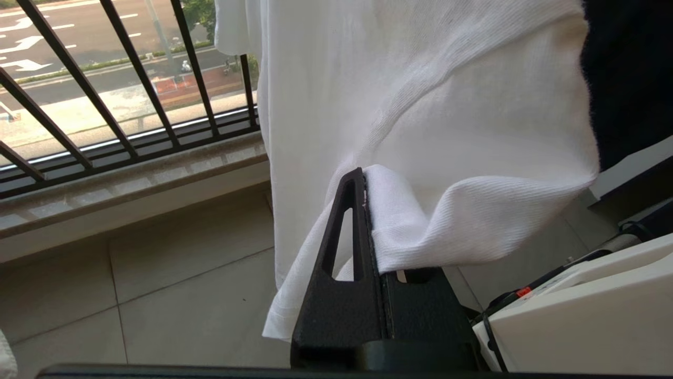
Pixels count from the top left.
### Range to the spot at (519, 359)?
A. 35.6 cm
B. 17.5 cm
A

